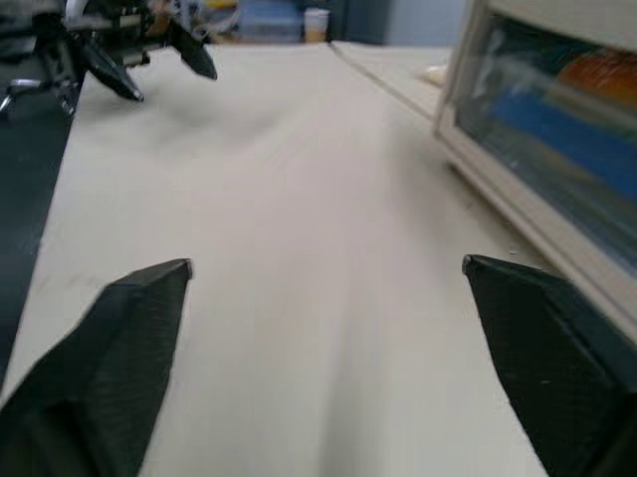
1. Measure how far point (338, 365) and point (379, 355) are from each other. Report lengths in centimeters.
2.2 centimetres
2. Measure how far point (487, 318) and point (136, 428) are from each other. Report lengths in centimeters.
7.6 centimetres
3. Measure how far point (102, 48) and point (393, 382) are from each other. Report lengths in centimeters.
38.2 centimetres
